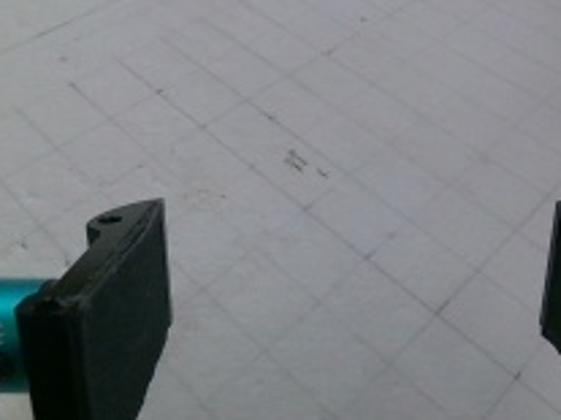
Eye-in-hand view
The surface at <96, 126> is how far from the camera?
[1] 0.022 meters [2] 0.094 meters [3] 0.193 meters [4] 0.045 meters
-> 3
Please tell me whether the surface at <315, 237> or the surface at <215, 31> is farther from the camera.
[1] the surface at <315, 237> [2] the surface at <215, 31>
-> 2
distance camera the surface at <443, 275>
[1] 0.265 meters [2] 0.098 meters [3] 0.437 meters [4] 0.161 meters
-> 4
is the camera less than 0.1 meters away from the surface at <340, 212>
[1] Yes [2] No
-> 2
how far away is the surface at <234, 226> from the camera in this shot
[1] 0.169 meters [2] 0.367 meters [3] 0.078 meters
-> 1
What depth does the camera see the surface at <210, 302> at?
[1] 0.094 meters [2] 0.058 meters [3] 0.249 meters [4] 0.153 meters
-> 4
How far is the surface at <96, 126> located from the surface at <215, 31>?
[1] 0.064 meters [2] 0.033 meters [3] 0.017 meters
-> 1
